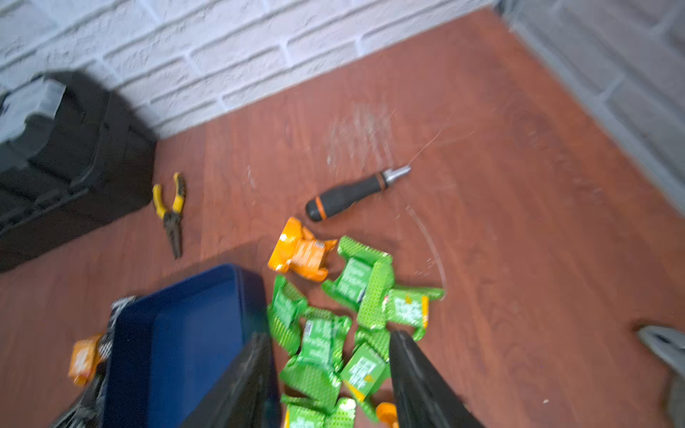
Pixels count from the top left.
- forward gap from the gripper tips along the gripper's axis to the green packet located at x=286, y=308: 15 cm
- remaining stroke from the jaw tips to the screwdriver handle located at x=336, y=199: 24 cm
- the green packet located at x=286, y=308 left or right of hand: left
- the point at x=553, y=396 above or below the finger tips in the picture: below
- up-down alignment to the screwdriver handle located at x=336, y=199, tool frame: down 5 cm
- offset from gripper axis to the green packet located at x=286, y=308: left 6 cm, down 14 cm
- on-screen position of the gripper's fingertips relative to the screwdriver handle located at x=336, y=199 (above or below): below
